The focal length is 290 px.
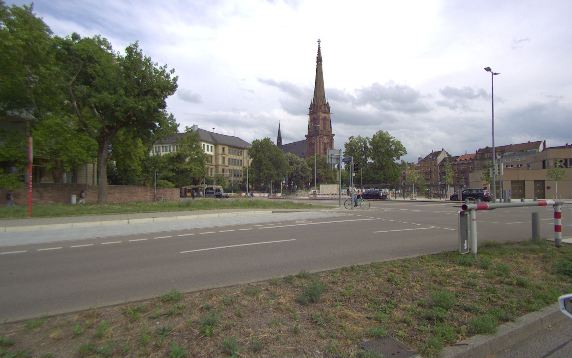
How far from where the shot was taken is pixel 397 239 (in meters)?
8.18

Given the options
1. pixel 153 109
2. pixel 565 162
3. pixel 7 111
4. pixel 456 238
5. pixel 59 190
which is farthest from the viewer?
pixel 565 162

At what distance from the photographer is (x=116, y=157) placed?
38041mm

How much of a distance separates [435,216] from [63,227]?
53.1 ft

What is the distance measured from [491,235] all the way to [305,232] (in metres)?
4.69

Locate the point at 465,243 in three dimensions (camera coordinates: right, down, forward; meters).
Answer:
(3.40, 1.15, 5.62)

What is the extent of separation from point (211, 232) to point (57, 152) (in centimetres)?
2856

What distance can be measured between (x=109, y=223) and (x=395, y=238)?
11464mm

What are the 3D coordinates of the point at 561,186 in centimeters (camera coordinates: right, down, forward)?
(4223, 77, 4537)

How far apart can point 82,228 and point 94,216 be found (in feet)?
7.83

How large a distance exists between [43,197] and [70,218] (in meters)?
23.5

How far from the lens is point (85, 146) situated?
29140mm

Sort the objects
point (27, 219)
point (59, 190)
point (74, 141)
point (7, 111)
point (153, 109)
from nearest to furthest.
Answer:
point (27, 219) → point (153, 109) → point (74, 141) → point (59, 190) → point (7, 111)

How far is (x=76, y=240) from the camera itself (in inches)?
359

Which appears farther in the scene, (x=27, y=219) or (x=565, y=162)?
(x=565, y=162)

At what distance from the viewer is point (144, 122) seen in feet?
63.1

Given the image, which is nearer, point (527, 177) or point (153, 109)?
point (153, 109)

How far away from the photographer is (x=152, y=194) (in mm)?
43991

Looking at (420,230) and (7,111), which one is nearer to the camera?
(420,230)

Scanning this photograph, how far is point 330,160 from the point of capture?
2748 centimetres

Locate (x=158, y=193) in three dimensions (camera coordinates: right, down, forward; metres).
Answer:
(-20.19, 1.81, 45.76)

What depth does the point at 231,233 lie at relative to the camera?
9274 millimetres

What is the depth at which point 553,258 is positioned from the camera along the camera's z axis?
577cm
